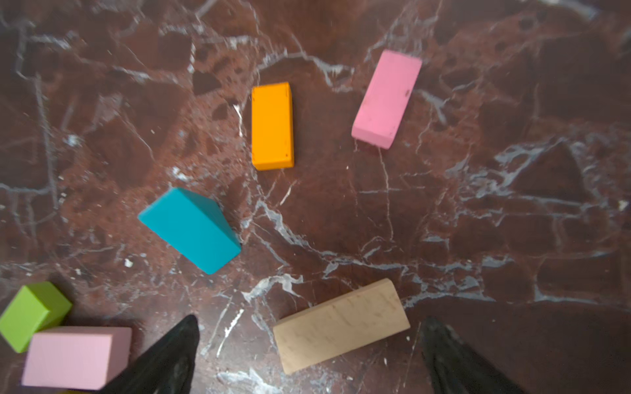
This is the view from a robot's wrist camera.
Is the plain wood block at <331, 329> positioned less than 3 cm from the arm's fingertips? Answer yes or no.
no
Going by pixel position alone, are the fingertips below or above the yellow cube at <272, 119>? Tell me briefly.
In the camera image, the fingertips are below the yellow cube at <272, 119>.
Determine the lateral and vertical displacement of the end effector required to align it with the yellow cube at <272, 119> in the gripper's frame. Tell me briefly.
Go 2.3 cm left and 6.3 cm up.
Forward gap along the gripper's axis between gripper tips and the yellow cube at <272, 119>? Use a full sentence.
The yellow cube at <272, 119> lies ahead of the gripper tips, along the gripper axis, by 10.5 cm.
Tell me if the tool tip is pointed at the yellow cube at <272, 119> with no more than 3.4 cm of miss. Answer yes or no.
no
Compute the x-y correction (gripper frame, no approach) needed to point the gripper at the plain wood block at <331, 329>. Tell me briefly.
Go 1.5 cm right and 3.5 cm down.
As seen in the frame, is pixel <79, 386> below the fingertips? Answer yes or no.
Yes.
